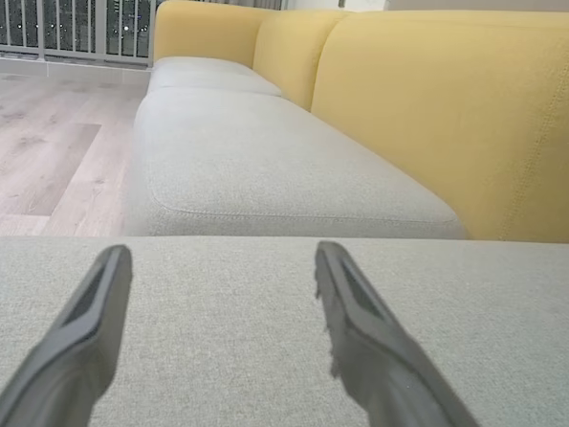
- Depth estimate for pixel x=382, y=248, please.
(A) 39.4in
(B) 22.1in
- B
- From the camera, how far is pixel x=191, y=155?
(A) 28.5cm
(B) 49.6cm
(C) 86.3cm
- C
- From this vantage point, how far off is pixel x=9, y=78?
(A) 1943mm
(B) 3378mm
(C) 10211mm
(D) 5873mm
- B
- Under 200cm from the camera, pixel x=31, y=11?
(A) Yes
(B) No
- B
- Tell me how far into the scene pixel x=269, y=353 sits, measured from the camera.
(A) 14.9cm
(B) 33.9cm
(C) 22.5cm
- B
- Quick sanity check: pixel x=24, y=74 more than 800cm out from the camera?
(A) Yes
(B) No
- B
